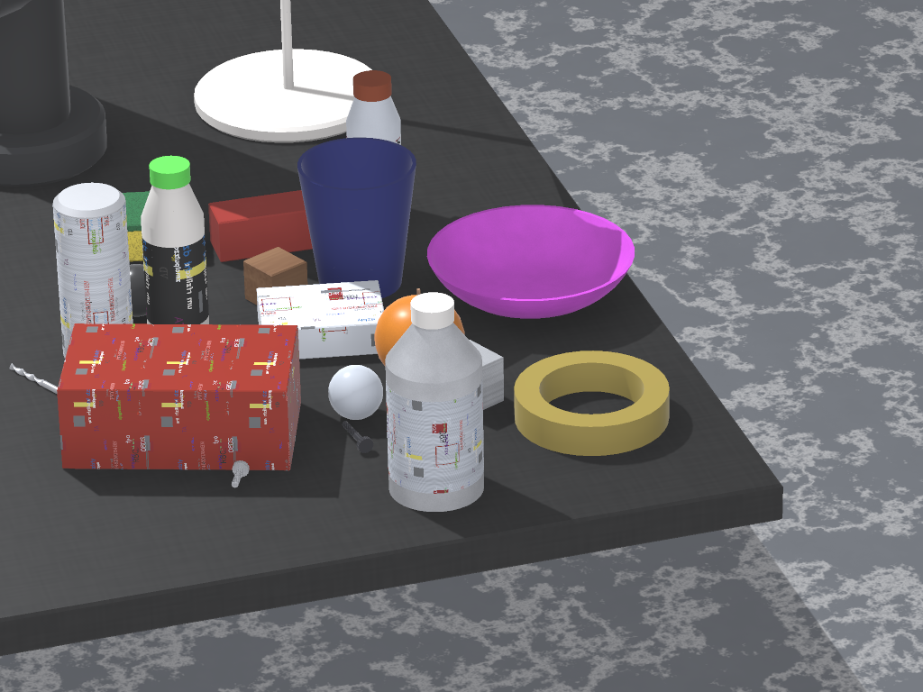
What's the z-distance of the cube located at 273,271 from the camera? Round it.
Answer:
3.3 meters
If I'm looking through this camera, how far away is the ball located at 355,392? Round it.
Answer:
3.1 meters
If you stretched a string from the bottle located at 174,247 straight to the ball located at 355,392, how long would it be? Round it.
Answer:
0.2 meters
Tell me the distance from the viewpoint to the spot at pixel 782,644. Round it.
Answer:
4.1 meters
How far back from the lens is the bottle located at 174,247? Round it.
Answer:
3.2 meters
